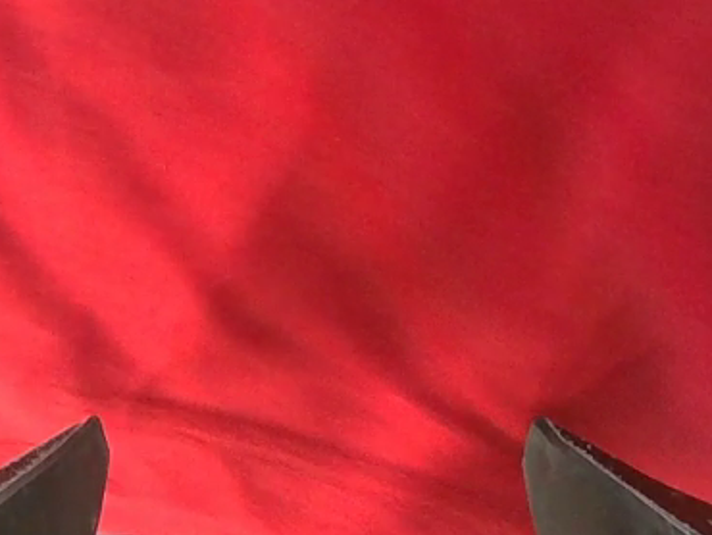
[request] Depth to the point at 507,489, please. In cm, please.
[reply] 16.0 centimetres
[request] Give me the range from the camera to the point at 54,237. In cm, please.
[reply] 16.0 centimetres
[request] Estimate the distance between the camera and the point at 283,356. In cm, please.
[reply] 15.7 centimetres
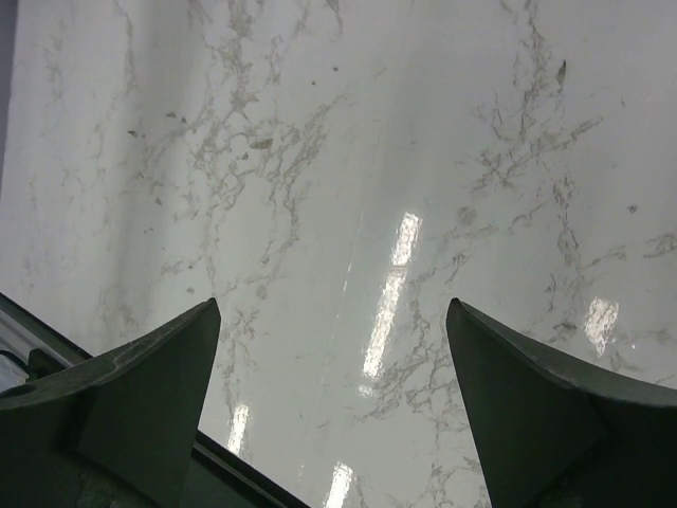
[request] Depth to the point at 104,109, please. In cm, please.
[reply] 48.5 centimetres
[request] Give me the range from the camera to the point at 262,443. In cm, please.
[reply] 38.9 centimetres
[request] Estimate the distance between the camera and the point at 72,24. In cm, please.
[reply] 51.0 centimetres
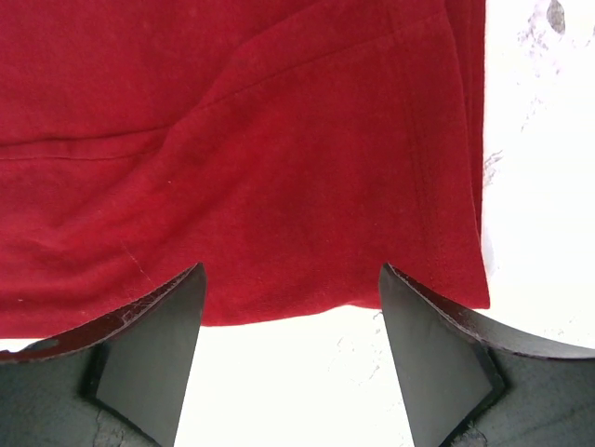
[request] Depth to the point at 349,168, please. In cm, please.
[reply] 17.1 centimetres
[request] Give me the range from the camera to the point at 430,151. In cm, please.
[reply] 16.1 centimetres
[request] Estimate the distance between the camera and the point at 249,155. In cm, please.
[reply] 17.8 centimetres
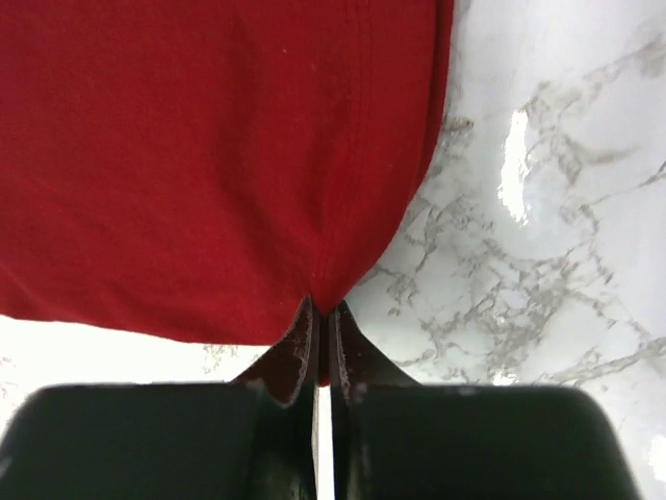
[request] Depth to the point at 640,65, please. In cm, please.
[reply] 10.0 centimetres
[request] Give me the range from the camera to the point at 573,48. In cm, please.
[reply] 10.3 centimetres
[request] Estimate the distance between the camera and the point at 425,46. In cm, please.
[reply] 10.7 centimetres
